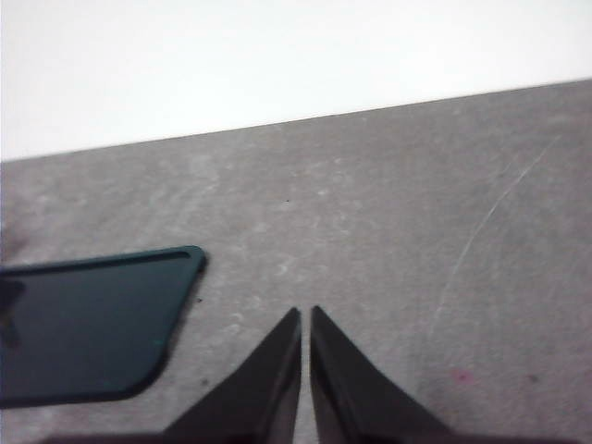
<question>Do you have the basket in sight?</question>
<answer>No</answer>
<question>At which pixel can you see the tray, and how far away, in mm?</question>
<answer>x=84, y=324, 338 mm</answer>
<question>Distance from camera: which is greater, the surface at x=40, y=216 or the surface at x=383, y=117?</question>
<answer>surface at x=383, y=117</answer>
